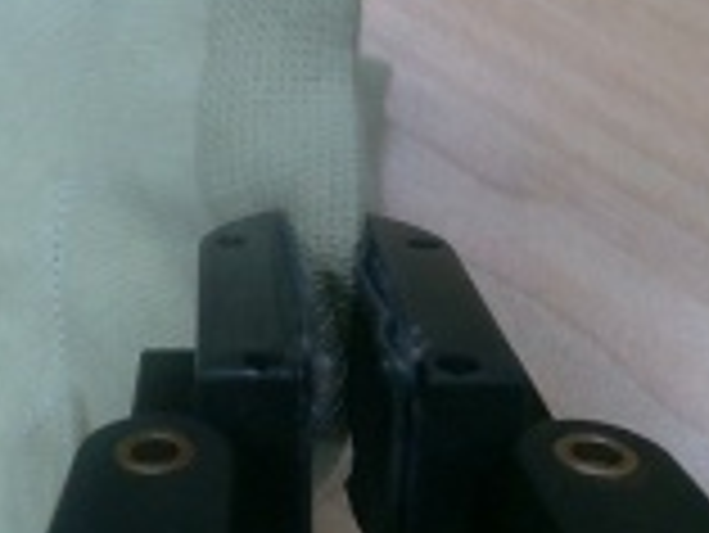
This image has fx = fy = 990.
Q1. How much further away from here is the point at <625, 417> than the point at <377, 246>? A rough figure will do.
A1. 72 mm behind.

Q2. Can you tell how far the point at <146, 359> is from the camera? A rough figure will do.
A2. About 88 mm from the camera.

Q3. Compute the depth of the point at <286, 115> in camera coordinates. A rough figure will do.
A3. The point at <286, 115> sits about 111 mm away.

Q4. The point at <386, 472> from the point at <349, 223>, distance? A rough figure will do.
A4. It's about 33 mm.

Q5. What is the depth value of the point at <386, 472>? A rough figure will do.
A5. 81 mm.

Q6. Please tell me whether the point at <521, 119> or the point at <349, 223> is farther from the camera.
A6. My answer is the point at <521, 119>.

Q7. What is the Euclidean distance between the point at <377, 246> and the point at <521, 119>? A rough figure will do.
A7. Roughly 97 mm.

